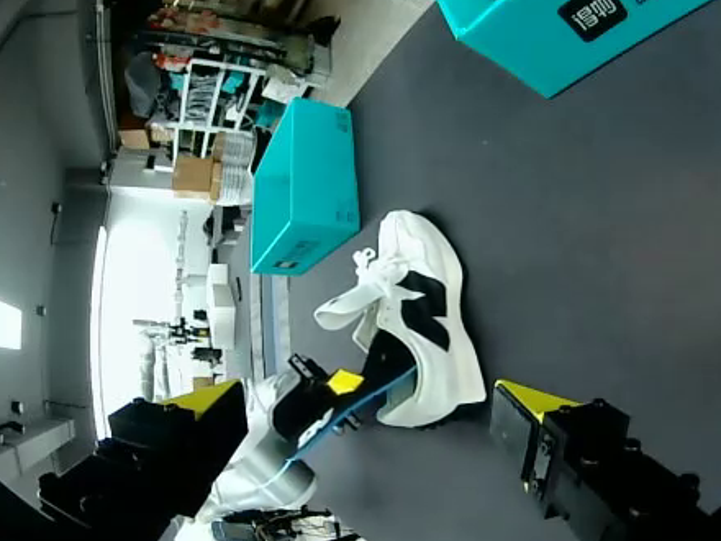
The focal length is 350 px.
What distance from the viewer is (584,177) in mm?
270

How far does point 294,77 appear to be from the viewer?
303.4 centimetres

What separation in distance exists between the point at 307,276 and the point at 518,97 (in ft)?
2.271

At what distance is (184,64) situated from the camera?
101.91 inches

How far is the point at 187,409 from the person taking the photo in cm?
8.0

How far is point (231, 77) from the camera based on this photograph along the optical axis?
297.3 centimetres

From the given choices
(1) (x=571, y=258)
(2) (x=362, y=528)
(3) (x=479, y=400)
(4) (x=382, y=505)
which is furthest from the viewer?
(2) (x=362, y=528)

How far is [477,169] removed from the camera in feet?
1.305

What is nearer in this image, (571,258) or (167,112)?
(571,258)

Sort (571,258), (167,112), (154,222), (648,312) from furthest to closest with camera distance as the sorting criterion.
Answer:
(154,222)
(167,112)
(571,258)
(648,312)

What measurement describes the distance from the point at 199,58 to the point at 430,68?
125.45 inches

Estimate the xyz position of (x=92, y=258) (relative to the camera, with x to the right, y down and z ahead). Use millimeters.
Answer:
(-3812, -144, 3806)

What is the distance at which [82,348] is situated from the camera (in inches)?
137.43

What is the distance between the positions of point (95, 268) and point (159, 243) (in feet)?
3.505

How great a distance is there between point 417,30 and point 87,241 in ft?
17.052

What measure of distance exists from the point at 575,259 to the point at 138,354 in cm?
189.7

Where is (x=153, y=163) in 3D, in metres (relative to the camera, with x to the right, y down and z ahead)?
(-3.166, -1.604, 4.370)

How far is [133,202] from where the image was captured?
4.241m

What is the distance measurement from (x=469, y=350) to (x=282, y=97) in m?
3.641

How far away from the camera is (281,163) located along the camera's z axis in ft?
2.974

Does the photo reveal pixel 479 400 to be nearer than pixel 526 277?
No

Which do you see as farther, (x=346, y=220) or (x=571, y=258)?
(x=346, y=220)

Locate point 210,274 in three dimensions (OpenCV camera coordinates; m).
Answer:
(-1.184, 0.037, 2.540)
